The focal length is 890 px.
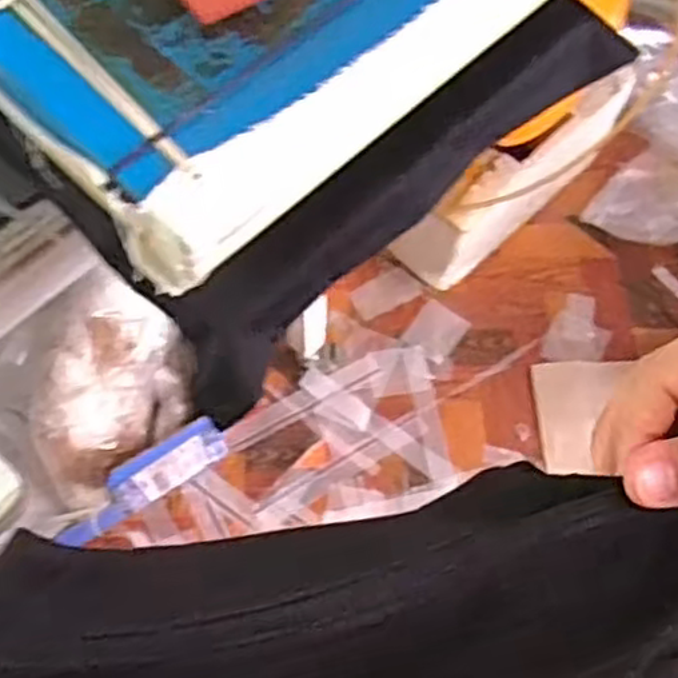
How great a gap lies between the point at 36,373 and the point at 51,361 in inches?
1.47

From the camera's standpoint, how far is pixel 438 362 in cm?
149.3

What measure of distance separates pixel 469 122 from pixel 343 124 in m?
0.174

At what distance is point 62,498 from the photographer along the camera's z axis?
3.591 ft

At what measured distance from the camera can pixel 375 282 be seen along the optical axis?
1.534m

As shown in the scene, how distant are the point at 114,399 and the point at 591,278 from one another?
0.881m

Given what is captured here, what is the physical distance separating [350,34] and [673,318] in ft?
3.971

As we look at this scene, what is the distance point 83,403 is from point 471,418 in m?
0.656

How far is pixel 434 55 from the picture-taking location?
52.8cm

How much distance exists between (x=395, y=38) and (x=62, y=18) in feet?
0.626

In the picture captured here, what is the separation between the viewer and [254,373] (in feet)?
1.950

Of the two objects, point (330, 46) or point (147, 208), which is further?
point (330, 46)

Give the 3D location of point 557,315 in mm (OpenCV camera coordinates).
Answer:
(383, -41, 1565)

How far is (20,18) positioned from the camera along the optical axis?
1.651 feet

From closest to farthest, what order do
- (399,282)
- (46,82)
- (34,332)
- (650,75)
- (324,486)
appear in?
(46,82)
(34,332)
(324,486)
(399,282)
(650,75)

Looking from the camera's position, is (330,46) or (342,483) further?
(342,483)

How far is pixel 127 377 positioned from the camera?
3.566 feet

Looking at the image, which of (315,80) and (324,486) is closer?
(315,80)

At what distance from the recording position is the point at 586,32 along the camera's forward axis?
69.3 cm

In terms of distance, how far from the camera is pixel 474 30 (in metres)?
0.538

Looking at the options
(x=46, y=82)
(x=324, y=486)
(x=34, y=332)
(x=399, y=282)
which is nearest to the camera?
(x=46, y=82)

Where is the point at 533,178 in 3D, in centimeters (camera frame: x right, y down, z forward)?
(31.4, -26.1, 144.0)

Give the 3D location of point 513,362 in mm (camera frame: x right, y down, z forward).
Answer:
(287, 38, 1470)
